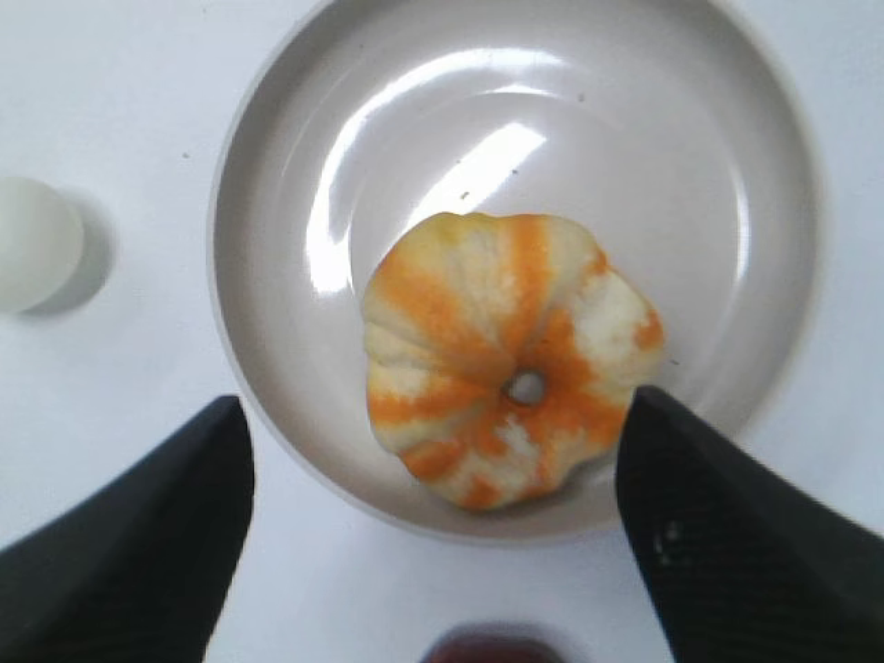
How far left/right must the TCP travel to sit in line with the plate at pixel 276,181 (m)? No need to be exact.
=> left 0.06 m
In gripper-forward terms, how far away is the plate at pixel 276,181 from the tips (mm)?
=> 180 mm
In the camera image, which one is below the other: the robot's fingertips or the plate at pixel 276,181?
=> the robot's fingertips
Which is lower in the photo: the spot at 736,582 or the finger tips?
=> the spot at 736,582
